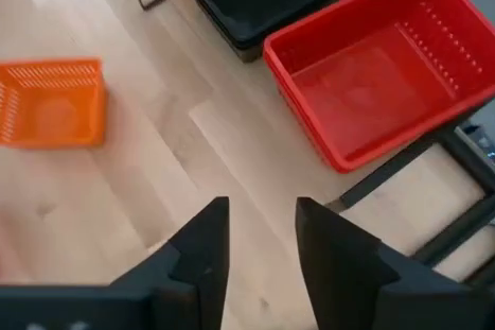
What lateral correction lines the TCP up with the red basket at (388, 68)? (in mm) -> right: 134
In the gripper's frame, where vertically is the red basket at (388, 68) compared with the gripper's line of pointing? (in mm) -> up: 19
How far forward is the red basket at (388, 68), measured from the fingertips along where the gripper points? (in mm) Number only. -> 224
